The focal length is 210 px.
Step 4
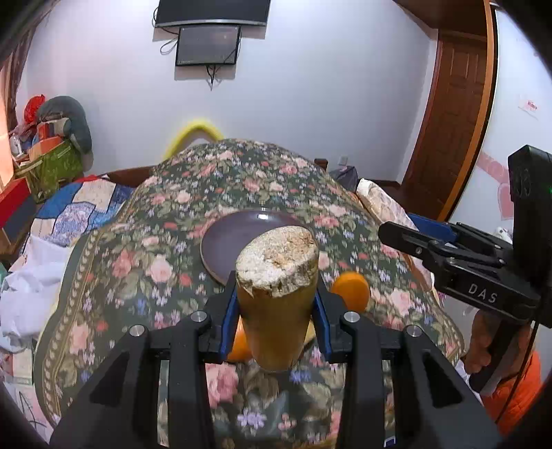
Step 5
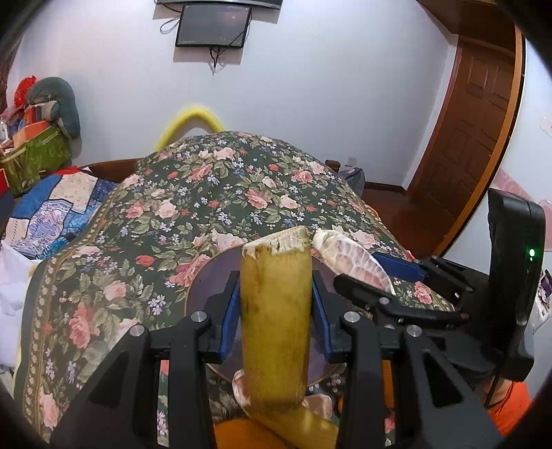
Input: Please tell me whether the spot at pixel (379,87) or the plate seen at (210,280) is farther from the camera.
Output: spot at pixel (379,87)
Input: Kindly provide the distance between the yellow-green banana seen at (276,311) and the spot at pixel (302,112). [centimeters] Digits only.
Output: 149
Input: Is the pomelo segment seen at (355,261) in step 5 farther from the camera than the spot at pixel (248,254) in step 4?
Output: yes
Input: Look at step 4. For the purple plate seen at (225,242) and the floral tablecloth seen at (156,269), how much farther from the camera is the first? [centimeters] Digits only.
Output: 8
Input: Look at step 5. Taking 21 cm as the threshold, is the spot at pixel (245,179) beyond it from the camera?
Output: yes
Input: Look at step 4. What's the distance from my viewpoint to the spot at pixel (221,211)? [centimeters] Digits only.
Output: 43
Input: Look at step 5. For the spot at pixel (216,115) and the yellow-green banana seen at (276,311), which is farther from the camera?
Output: spot at pixel (216,115)
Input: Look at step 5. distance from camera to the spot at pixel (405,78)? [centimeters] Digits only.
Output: 124
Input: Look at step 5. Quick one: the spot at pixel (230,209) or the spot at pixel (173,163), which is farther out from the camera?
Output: spot at pixel (173,163)
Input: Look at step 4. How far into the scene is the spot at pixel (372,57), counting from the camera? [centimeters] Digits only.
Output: 124
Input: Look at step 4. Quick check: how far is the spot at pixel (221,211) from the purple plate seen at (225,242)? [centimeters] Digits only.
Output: 10
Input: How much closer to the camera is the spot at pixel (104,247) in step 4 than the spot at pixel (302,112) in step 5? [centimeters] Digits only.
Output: 103
